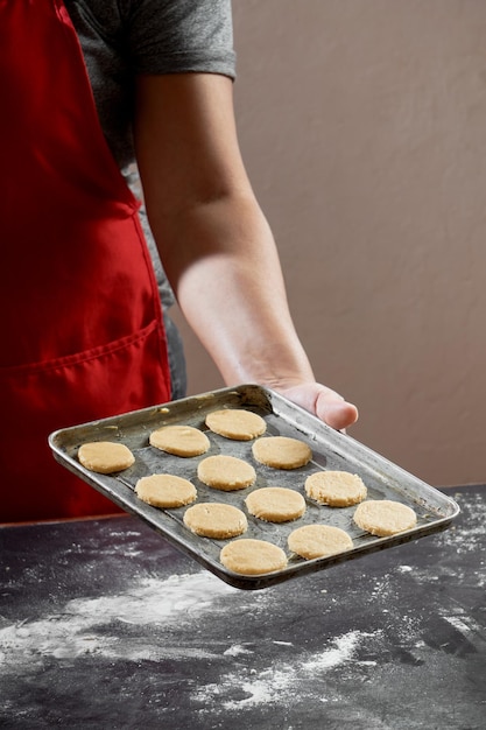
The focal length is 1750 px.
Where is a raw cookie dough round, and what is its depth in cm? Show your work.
Pixel: (253, 556)
Edge pixels: (220, 554), (286, 559)
Span in the image = √((286 - 220)² + (559 - 554)²) = 66 px
Actual span ≈ 5.5 cm
Depth = focal length · actual span / span in the image = 1750 · 5.5 / 66 = 145.8 cm
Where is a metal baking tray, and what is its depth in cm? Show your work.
Pixel: (276, 423)
Edge pixels: (49, 441), (458, 511)
Span in the image = √((458 - 49)² + (511 - 441)²) = 415 px
Actual span ≈ 38.5 cm
Depth = focal length · actual span / span in the image = 1750 · 38.5 / 415 = 162.3 cm
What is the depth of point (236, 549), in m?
1.482
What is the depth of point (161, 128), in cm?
185.6
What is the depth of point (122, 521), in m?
1.733
